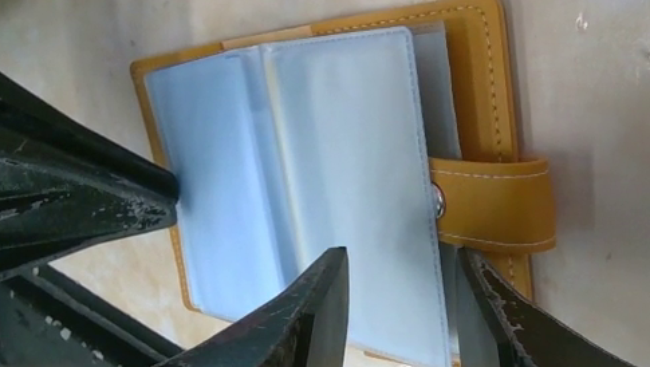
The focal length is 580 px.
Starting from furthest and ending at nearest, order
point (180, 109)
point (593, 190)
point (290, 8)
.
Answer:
point (180, 109), point (290, 8), point (593, 190)

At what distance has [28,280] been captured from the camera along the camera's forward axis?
0.390 meters

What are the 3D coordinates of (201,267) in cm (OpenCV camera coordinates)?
(-4.7, 3.3, 23.6)

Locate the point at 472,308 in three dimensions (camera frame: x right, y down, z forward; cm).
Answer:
(2.9, 2.5, 11.1)

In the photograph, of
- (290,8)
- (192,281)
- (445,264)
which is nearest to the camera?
(445,264)

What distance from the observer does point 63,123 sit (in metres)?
0.208

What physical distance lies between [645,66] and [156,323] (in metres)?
0.242

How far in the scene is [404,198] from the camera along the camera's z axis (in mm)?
157

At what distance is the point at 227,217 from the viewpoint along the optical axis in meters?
0.215

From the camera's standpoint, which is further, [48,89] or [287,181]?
[48,89]

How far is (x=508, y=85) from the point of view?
0.137 meters

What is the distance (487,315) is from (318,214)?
0.093 metres

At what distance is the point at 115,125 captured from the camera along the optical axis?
10.43 inches

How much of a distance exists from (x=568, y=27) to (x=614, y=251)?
54 millimetres

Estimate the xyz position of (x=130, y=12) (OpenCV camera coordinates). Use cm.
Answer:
(-7.4, -6.6, 23.7)

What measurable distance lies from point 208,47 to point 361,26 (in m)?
0.069

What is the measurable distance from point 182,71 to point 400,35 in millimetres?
97

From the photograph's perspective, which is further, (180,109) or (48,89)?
(48,89)

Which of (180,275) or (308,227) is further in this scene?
(180,275)

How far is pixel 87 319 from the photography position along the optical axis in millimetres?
345

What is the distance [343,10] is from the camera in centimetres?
16.7

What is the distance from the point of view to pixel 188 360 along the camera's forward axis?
0.271 ft

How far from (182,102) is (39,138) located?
4.7cm
